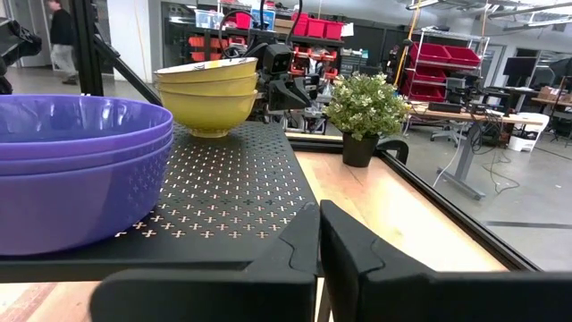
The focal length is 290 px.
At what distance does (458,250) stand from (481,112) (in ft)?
8.18

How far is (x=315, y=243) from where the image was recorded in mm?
70

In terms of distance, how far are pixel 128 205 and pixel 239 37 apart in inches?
105.41

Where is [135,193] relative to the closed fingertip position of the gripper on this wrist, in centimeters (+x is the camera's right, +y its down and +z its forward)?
(-9.0, -0.2, 3.9)

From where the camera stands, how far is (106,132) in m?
0.20

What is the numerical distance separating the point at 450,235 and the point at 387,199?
0.13 m

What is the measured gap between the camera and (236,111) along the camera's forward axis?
1.089ft

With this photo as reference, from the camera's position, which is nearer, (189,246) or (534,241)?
(189,246)

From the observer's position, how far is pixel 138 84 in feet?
2.24

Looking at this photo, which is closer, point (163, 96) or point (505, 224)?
point (163, 96)

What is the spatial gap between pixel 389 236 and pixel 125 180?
376 millimetres

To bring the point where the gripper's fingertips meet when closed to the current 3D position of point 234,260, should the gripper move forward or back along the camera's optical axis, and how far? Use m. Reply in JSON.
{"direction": "forward", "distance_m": 0.039}

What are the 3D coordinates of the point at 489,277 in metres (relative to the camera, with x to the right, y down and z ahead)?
(0.023, 0.013, 0.033)

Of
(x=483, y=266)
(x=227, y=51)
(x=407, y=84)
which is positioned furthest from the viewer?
(x=407, y=84)

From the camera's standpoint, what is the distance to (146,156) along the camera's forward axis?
0.477 ft

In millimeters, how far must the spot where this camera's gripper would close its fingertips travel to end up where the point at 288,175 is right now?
151

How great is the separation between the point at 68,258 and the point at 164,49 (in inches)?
218.76

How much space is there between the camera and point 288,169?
0.28m

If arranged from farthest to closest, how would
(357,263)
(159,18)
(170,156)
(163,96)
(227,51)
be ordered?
(159,18) > (227,51) > (163,96) > (170,156) > (357,263)

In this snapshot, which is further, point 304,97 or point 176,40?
point 176,40

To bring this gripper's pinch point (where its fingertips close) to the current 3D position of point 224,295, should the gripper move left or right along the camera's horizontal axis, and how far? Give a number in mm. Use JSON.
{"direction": "left", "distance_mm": 18}

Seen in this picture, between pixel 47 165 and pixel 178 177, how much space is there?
0.411 ft

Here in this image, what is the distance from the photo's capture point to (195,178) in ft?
0.78

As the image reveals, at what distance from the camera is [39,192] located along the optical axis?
11.4 cm

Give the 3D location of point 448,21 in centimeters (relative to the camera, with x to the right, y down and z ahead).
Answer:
(249.5, -218.6, 438.4)

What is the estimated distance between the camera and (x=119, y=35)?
4730mm

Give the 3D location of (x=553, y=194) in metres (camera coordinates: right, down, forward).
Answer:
(2.595, 0.312, 2.754)
